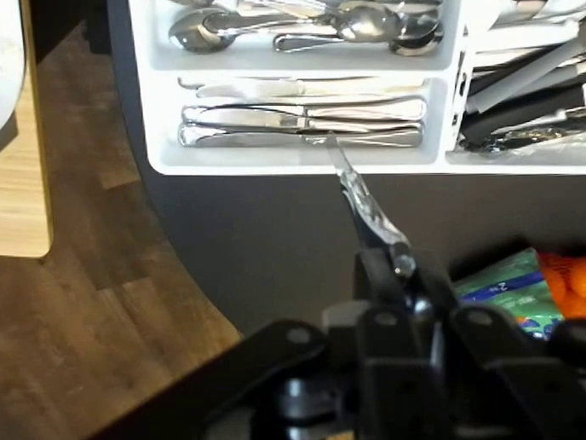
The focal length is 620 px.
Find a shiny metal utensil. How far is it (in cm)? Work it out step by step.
Pixel: (196, 136)
Endpoints: (179, 136), (422, 135)
Span in the image = √((422 − 179)² + (136 − 135)²) = 243 px
True span ≈ 23.9 cm
Distance from the camera = focal length × true span ÷ span in the image = 620 × 23.9 ÷ 243 = 61.0 cm
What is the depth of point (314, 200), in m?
0.669
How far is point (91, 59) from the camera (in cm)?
135.5
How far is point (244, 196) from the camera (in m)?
0.662
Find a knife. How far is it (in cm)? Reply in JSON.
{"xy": [544, 102], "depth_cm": 57.7}
